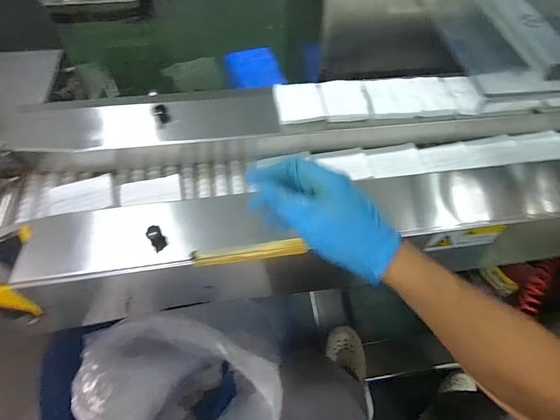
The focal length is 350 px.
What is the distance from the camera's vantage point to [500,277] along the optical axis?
1.147 m

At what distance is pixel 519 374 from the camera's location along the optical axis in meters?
0.324

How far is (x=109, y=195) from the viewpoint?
1.796ft

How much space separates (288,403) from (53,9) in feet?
8.433

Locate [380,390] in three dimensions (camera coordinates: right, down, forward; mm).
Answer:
(353, 631, 1224)

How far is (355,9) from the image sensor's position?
628 mm

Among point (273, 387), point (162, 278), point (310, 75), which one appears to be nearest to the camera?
point (273, 387)

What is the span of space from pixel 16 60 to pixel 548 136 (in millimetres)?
1128

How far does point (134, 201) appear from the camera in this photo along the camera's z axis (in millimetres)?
544

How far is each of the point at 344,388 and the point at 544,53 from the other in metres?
0.559

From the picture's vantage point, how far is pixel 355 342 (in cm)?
102.8

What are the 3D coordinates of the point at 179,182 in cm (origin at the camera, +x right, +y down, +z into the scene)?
(-15.8, -4.3, 56.0)

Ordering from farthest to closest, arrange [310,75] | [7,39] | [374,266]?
[7,39]
[310,75]
[374,266]

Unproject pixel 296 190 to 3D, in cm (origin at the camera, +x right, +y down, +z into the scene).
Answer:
(1.7, -1.9, 34.8)

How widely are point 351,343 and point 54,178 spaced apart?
0.841 meters

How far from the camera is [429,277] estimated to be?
1.095 feet

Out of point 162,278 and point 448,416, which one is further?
point 448,416

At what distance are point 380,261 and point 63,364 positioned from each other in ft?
2.529

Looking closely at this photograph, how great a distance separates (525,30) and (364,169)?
0.283 m

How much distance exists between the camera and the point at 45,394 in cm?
74.4

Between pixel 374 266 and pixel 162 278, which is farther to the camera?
pixel 162 278

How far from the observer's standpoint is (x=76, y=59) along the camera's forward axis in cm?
217.5

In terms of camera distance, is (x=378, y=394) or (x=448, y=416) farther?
(x=378, y=394)
